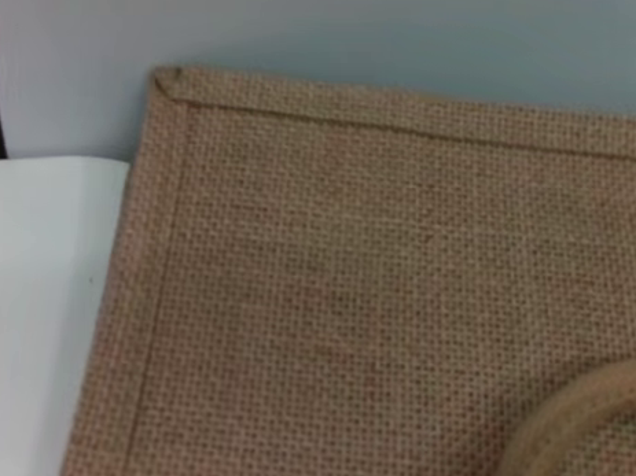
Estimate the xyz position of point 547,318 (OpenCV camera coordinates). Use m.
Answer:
(0.069, 0.024, 0.251)

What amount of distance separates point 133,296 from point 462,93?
13.2cm

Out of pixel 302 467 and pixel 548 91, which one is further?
pixel 548 91

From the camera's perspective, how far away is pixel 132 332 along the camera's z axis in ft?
0.779

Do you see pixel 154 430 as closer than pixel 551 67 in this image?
Yes

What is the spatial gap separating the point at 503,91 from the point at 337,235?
83 mm

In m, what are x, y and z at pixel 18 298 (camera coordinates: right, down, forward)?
(-0.092, 0.019, 0.259)

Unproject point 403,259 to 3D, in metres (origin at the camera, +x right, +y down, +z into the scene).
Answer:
(0.026, 0.007, 0.256)

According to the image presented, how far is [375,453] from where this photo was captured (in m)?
0.227

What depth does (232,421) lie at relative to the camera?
0.228 m

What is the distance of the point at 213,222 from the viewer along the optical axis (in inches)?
10.10

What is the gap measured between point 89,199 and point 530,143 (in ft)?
0.485

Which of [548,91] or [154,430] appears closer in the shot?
[154,430]

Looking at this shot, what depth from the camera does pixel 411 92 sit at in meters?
0.283

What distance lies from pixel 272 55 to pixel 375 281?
3.22 inches

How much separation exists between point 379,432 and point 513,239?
0.077m

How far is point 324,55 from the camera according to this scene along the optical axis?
0.274 meters

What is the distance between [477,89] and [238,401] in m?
0.136

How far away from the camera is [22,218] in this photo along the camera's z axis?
0.275 m

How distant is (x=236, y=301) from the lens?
0.246 meters

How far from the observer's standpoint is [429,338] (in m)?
0.244
